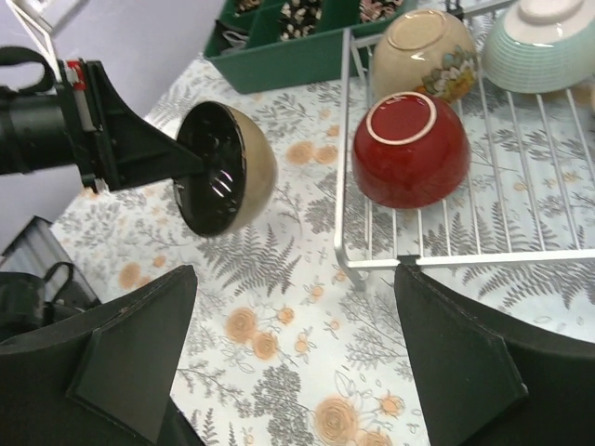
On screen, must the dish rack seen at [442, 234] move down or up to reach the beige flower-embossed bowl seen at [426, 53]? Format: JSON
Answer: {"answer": "up"}
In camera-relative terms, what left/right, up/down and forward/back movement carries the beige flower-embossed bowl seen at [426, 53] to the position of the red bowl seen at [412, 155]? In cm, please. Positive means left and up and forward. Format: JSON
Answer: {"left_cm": 2.7, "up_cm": -10.7, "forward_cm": -4.2}
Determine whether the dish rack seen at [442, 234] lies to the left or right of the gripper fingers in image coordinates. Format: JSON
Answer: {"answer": "right"}
